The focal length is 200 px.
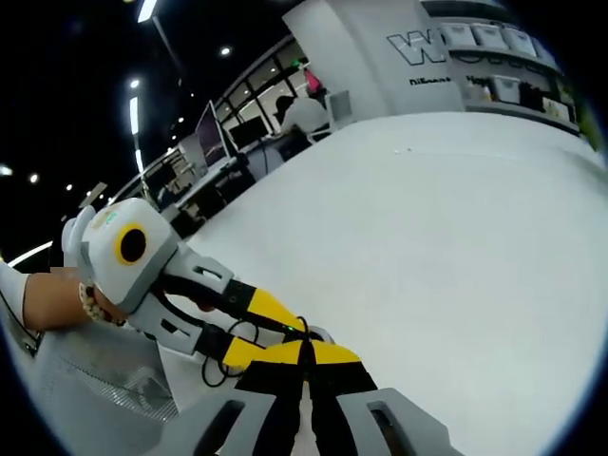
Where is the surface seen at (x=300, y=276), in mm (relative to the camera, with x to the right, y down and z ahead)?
(-7, 39, 218)

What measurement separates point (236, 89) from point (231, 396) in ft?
16.12

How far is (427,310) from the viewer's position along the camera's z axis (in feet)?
0.42

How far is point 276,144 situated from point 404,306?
208.2 centimetres

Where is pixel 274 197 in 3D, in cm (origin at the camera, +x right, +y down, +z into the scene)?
(-7.7, -10.5, 46.3)

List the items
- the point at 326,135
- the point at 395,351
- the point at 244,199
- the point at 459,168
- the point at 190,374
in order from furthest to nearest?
the point at 326,135 > the point at 244,199 > the point at 459,168 > the point at 190,374 > the point at 395,351

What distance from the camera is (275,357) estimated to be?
0.08m

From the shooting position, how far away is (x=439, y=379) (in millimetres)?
85

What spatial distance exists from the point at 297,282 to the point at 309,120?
1.98 m

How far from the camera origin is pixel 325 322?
16.2cm

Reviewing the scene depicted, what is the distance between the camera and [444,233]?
0.17 metres

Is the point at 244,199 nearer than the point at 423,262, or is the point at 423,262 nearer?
the point at 423,262

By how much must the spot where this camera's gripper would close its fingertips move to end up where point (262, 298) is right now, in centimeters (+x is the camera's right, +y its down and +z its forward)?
(-3.5, -2.1, 1.2)

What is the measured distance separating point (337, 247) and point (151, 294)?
0.640 feet

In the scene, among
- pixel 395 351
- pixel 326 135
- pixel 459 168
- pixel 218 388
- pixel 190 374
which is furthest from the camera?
pixel 326 135

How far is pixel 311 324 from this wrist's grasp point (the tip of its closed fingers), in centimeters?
4.1

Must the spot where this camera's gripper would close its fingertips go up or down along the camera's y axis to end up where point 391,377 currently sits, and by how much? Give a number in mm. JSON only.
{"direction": "down", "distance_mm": 29}

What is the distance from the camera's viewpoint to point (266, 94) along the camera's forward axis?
3.19 meters

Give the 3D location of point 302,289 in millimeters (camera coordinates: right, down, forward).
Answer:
(-4, 49, 203)

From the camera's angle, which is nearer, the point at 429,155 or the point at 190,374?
the point at 190,374

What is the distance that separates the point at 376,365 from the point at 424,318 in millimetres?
50

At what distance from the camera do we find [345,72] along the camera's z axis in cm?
163.5

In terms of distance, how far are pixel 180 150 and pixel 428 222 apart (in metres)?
5.64

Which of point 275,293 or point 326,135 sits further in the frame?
point 326,135

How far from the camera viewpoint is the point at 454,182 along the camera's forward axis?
8.92 inches

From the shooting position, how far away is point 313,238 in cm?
26.4

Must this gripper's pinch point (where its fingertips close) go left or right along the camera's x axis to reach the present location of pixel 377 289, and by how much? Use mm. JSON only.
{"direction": "right", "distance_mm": 58}
